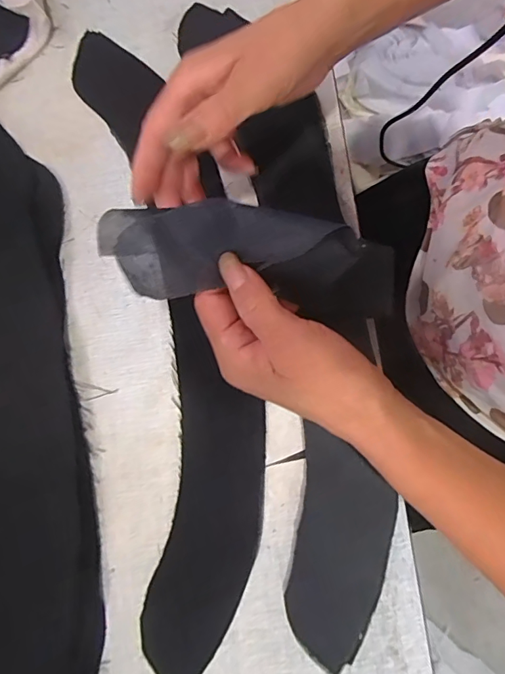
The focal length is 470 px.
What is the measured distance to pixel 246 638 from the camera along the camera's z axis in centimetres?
32.6

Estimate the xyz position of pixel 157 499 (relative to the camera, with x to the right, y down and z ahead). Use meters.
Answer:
(-0.061, 0.105, 0.341)

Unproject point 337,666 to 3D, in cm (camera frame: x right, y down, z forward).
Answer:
(5.4, 19.4, 30.5)

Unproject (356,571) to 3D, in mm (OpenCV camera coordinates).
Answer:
(68, 144, 311)

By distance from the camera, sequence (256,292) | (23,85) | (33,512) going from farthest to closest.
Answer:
(23,85) > (33,512) > (256,292)

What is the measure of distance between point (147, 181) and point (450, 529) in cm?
24.5

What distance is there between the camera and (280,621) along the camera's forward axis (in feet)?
1.058

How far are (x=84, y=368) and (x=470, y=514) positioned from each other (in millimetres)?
266

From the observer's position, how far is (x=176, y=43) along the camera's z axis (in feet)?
1.180

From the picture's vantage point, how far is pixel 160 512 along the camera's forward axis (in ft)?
1.115

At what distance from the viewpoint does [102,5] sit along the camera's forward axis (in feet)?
1.236

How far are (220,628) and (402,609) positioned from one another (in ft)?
0.384

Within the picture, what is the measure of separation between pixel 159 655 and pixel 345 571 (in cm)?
13.2

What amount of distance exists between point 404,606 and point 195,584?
13.6cm

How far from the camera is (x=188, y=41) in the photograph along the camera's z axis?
1.172ft

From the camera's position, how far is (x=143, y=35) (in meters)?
0.367

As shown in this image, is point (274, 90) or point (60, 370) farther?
point (60, 370)

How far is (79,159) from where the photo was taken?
0.365 meters

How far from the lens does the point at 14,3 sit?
0.357m

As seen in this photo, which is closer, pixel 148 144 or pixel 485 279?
pixel 148 144

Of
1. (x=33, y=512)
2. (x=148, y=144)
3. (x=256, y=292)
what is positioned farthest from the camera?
(x=33, y=512)

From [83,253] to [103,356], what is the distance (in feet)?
0.261

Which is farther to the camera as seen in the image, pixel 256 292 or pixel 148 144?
pixel 148 144
